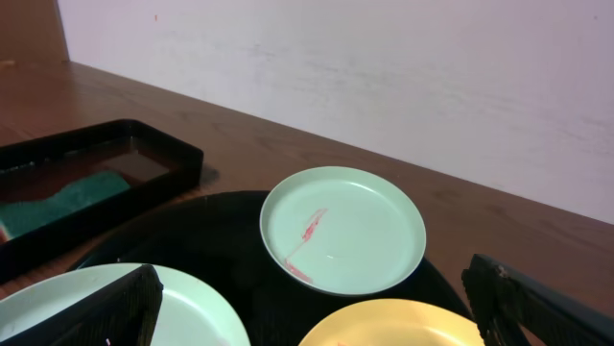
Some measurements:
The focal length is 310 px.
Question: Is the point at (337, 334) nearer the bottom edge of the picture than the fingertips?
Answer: yes

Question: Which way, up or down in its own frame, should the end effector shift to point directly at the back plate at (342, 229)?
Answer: down

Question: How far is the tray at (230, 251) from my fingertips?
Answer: 25.0 cm

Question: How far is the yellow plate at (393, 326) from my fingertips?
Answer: 21.7 cm

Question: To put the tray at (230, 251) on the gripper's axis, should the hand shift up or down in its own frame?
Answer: down

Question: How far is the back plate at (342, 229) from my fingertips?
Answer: 27.5 cm

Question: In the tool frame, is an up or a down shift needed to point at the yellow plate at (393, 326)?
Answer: down

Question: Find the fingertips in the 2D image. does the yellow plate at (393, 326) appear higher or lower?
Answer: lower

